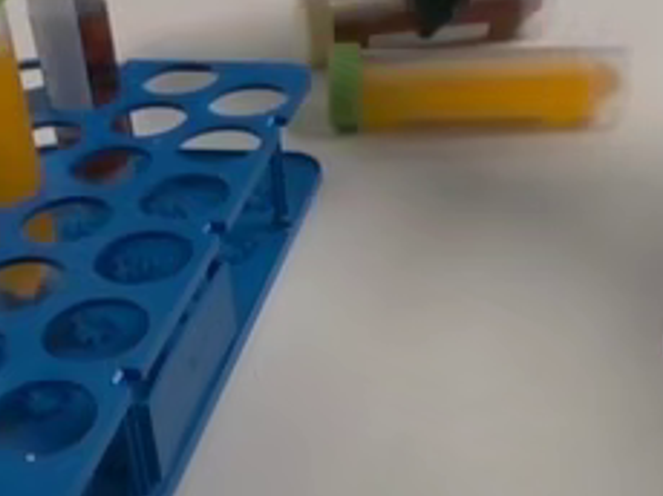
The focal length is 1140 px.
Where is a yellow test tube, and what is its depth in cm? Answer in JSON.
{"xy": [554, 90], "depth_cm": 43.8}
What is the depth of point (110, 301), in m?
0.297
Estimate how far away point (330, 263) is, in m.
0.380
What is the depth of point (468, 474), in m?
0.287
